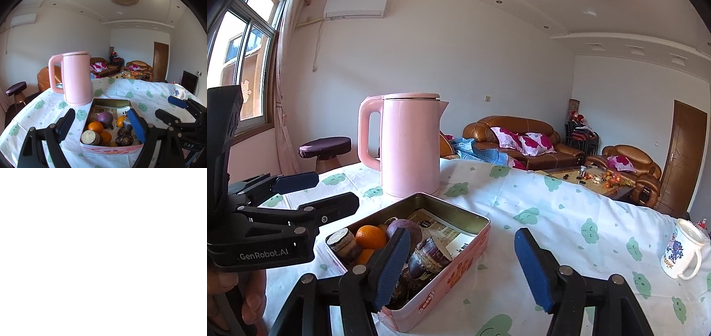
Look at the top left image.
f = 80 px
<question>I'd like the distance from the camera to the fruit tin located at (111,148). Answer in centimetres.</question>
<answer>13.1</answer>
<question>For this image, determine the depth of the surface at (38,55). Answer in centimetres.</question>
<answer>152.3</answer>
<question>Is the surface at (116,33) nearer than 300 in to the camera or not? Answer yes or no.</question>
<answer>yes</answer>
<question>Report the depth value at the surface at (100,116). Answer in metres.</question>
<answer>0.220</answer>
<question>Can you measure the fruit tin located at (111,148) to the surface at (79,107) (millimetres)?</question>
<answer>232</answer>
